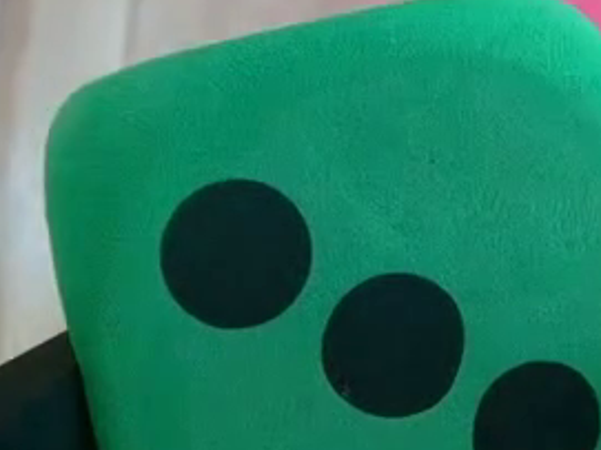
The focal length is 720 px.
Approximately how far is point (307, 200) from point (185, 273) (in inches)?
0.62

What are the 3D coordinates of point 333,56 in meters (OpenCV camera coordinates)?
(0.004, -0.018, 0.080)

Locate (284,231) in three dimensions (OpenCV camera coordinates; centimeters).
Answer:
(-0.2, 0.1, 8.2)

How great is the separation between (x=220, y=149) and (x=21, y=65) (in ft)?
0.62

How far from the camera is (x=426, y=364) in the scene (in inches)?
3.35

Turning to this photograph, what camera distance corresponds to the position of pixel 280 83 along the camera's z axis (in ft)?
0.26

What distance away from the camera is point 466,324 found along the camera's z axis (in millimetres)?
85

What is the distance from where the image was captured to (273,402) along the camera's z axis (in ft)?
0.28

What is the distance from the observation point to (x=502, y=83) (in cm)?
8.1

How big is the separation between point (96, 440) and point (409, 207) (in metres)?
0.05

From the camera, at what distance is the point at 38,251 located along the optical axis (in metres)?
0.24

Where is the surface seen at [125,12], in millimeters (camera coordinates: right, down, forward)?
(-59, -73, 250)

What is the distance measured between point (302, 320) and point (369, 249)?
1.1 centimetres

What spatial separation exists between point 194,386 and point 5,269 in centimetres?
17.8

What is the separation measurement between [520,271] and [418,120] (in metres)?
0.02

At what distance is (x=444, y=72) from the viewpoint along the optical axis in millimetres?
80

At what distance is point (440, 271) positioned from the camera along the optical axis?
0.275 feet

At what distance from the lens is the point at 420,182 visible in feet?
0.27
